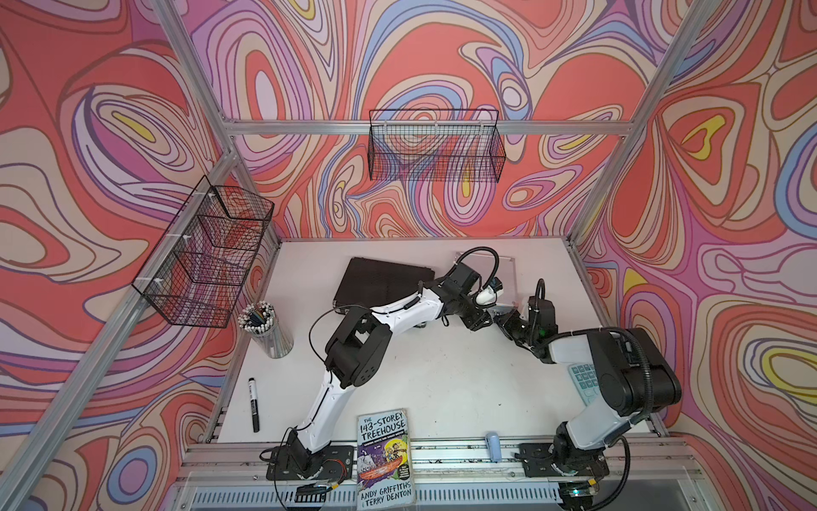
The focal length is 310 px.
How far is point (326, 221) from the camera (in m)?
1.192
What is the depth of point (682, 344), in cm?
76.7
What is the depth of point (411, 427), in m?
0.805
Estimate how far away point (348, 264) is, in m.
1.063
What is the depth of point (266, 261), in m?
1.203
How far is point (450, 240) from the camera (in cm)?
125.5
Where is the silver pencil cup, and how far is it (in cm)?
(264, 325), 79.0 cm
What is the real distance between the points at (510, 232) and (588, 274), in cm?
32.5
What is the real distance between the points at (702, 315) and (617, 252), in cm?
34.3
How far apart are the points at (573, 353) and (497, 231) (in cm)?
69.6
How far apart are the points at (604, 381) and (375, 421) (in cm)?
53.2
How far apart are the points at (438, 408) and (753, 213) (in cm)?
79.2
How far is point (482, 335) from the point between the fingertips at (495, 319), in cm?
6.9
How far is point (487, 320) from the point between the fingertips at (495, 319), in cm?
16.6
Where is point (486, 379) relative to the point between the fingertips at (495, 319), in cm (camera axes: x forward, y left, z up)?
-10.1, 5.1, -15.3
